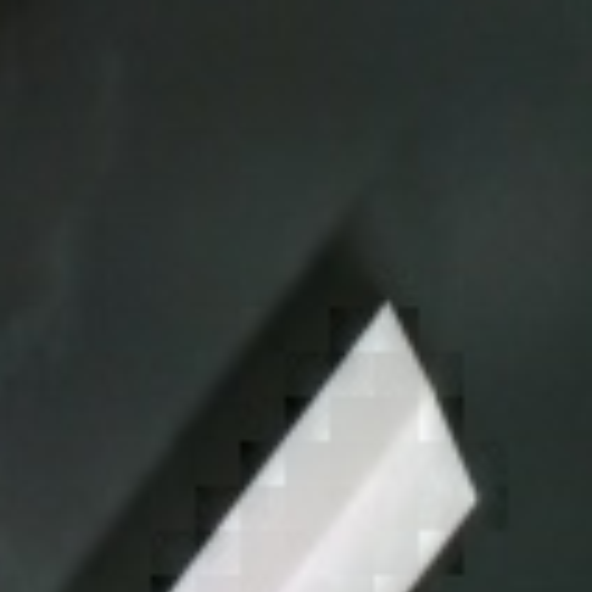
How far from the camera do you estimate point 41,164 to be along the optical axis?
0.198m

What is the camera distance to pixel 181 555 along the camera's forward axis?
0.227 metres

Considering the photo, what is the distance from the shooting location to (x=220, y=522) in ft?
0.745

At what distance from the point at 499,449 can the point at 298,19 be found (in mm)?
89

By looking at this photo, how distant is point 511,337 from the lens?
0.238m

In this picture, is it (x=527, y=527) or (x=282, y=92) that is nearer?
(x=282, y=92)

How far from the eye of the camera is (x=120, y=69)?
19.8 centimetres

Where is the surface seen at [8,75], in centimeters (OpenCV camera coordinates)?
(-6.4, -2.8, 19.2)

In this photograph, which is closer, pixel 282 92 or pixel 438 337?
pixel 282 92

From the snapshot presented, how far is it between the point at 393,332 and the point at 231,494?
0.156 feet

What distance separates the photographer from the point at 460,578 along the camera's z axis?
0.818 ft

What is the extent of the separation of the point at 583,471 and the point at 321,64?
0.103 meters

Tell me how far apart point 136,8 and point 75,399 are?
0.055m

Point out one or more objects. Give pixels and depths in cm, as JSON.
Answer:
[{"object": "white strip", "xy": [315, 555], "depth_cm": 20.0}]

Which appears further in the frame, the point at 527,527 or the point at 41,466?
the point at 527,527

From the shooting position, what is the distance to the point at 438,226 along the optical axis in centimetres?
22.6

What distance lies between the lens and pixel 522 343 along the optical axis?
0.785 feet

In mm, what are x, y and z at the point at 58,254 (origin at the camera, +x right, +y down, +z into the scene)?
(-55, -5, 203)
